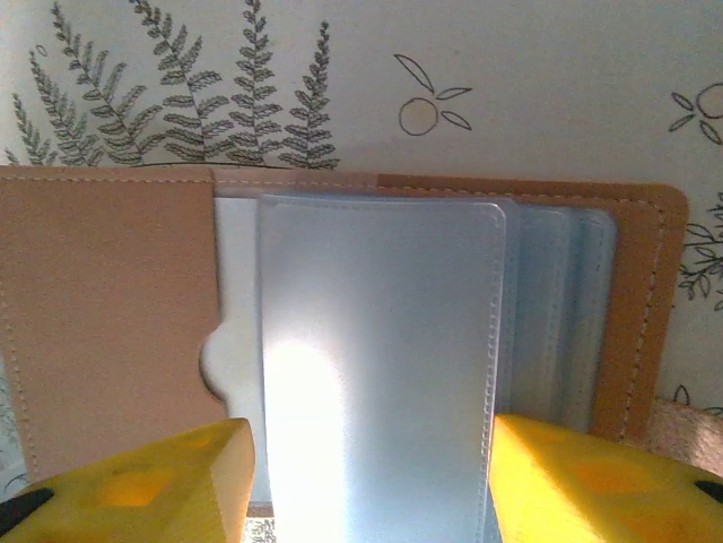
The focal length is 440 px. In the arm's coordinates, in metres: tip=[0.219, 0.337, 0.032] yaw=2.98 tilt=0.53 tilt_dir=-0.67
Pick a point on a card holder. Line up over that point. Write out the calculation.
Card holder: at (380, 306)
Where the gripper would land: (376, 431)
Error right in the picture: about 0.001 m
Error up in the picture: about 0.029 m
Picture right, in the arm's axes = (cos(yaw), sin(yaw)) = (cos(2.98), sin(2.98)) = (-0.987, 0.161)
Picture up, in the arm's axes = (-sin(yaw), cos(yaw)) = (-0.161, -0.987)
Move = error right * picture right + error up * picture up = 0.001 * (-0.987, 0.161) + 0.029 * (-0.161, -0.987) = (-0.006, -0.028) m
Target = tip + move = (0.219, 0.337) + (-0.006, -0.028) = (0.213, 0.309) m
Length of the move = sqrt((-0.006)^2 + (-0.028)^2) = 0.029 m
Lined up before moving (within 0.02 m)? 0.029 >= 0.02, so no
